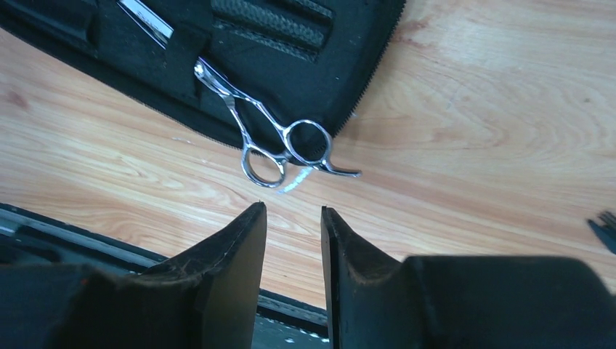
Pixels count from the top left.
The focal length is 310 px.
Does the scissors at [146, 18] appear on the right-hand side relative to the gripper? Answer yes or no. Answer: No.
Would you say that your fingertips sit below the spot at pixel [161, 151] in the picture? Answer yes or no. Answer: Yes.
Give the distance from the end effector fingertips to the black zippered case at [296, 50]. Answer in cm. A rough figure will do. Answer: 7 centimeters.
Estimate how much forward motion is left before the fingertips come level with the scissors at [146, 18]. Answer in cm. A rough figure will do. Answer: 8 centimeters.
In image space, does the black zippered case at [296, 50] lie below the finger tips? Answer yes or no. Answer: No.
